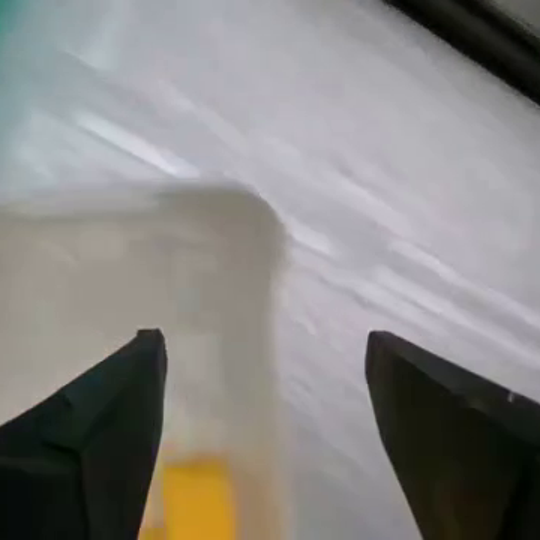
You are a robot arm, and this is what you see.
In the image, the sideways direction away from the white tray @ 66,218 for the gripper is right.
Vertical direction in the photo, the white tray @ 66,218 to the yellow block @ 195,503: down.
If the robot picked up the white tray @ 66,218, it would carry it to the yellow block @ 195,503 by moving it to the right in the frame.
